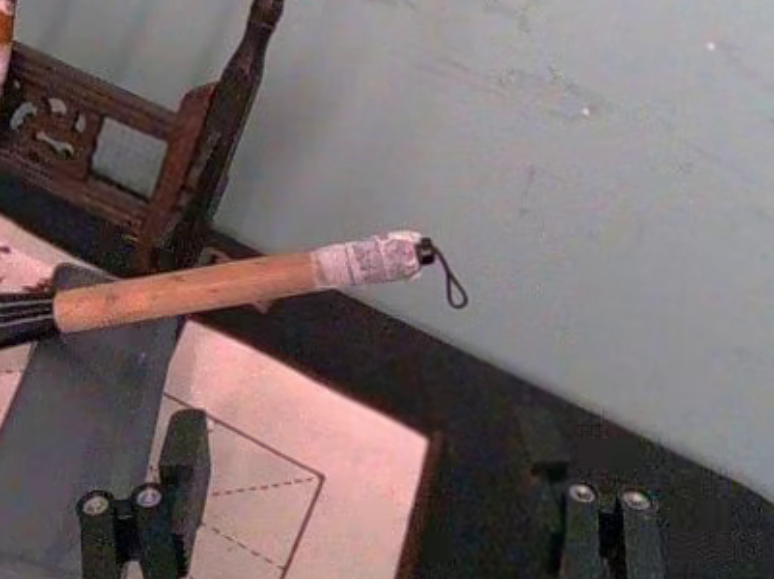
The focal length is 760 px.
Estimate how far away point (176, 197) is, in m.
0.310
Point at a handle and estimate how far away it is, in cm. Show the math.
Position in the image: (375, 259)
Endpoints: (54, 313), (419, 252)
Span in the image = √((419 - 54)² + (313 - 252)²) = 370 px
True span ≈ 11.3 cm
Distance = focal length × true span / span in the image = 760 × 11.3 / 370 = 23.2 cm
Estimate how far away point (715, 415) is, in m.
0.426
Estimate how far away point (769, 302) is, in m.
0.395
